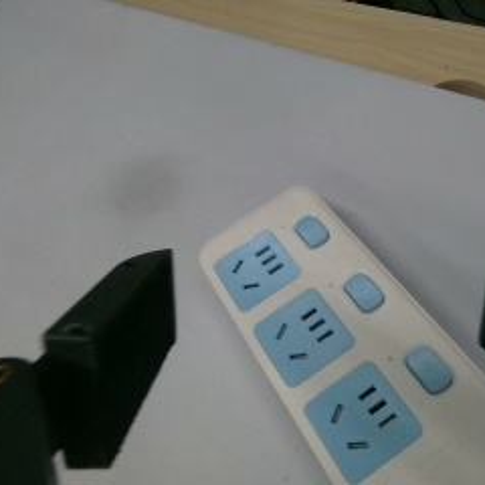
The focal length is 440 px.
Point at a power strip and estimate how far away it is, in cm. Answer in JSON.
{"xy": [405, 419], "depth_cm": 16.5}
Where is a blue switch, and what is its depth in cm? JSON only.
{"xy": [425, 364], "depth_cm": 17.3}
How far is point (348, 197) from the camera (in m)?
0.259
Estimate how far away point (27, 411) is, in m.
0.056
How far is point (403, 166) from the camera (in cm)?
26.2
